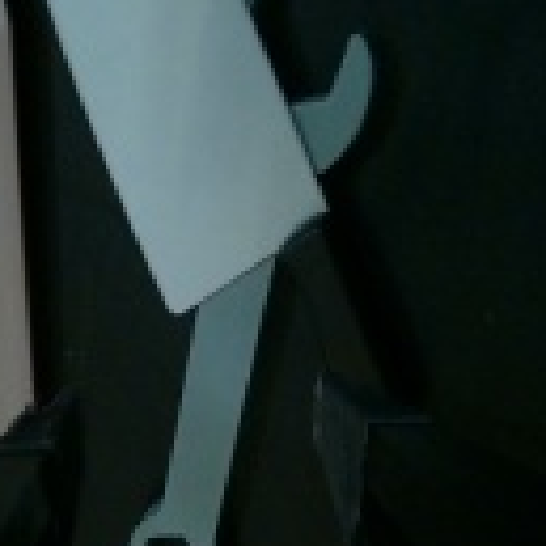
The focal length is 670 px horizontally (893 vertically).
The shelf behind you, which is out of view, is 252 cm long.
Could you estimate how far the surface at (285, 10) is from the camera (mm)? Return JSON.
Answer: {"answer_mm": 157}
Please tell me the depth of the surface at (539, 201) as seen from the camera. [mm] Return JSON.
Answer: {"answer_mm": 148}
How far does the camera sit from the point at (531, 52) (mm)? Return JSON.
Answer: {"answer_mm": 143}
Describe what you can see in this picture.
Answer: A cleaver with a dark handle lies over a metal wrench on a dark surface, with dark gripper fingers at the bottom and a strip of a pale pinkish object at the left edge.
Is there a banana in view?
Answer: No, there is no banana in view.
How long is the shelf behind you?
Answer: The shelf behind you is 252 cm long.
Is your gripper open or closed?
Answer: It is open.
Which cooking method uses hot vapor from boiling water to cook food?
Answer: Steaming
